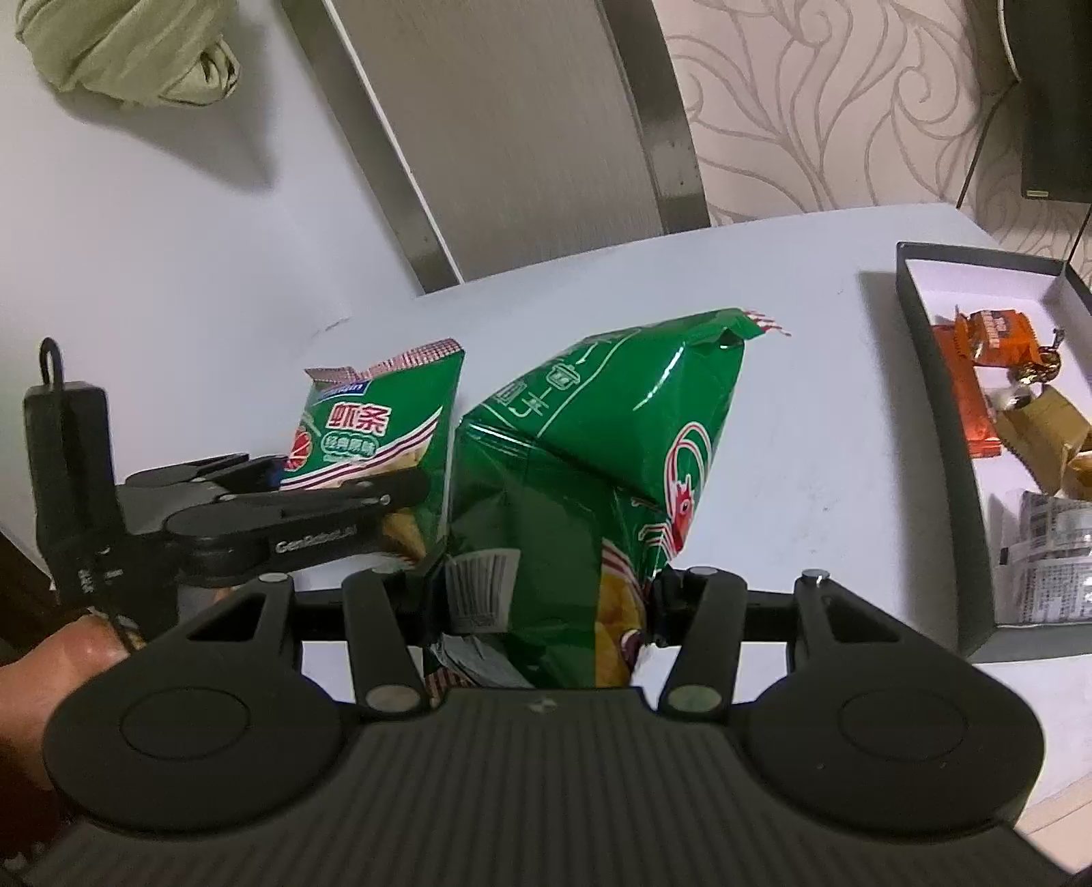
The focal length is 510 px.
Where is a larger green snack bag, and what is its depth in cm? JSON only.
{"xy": [581, 466], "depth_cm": 10.5}
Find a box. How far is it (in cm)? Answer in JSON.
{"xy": [938, 278], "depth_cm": 29.2}
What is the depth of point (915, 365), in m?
0.267
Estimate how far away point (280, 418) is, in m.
0.485
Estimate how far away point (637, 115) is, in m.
0.460
